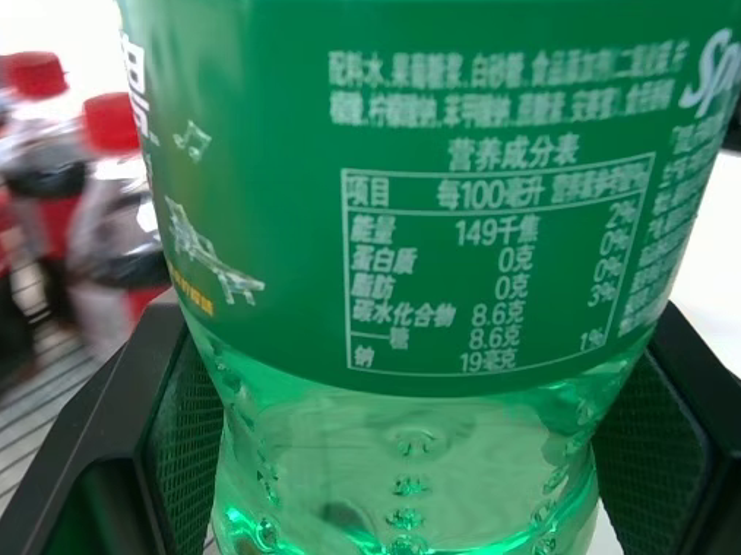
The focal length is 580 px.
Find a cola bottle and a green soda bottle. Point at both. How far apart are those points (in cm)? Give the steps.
Cola bottle: at (44, 168), depth ≈ 27.2 cm
Green soda bottle: at (434, 102), depth ≈ 4.8 cm
Difference in the image plane ≈ 14.8 cm
Depth difference = 27.2 - 4.8 = 22.4 cm
Distance = √(difference in the image plane² + depth difference²) = √(14.8² + 22.4²) = 26.8 cm
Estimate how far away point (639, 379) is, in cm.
6.9
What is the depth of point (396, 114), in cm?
4.9
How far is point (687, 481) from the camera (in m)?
0.061
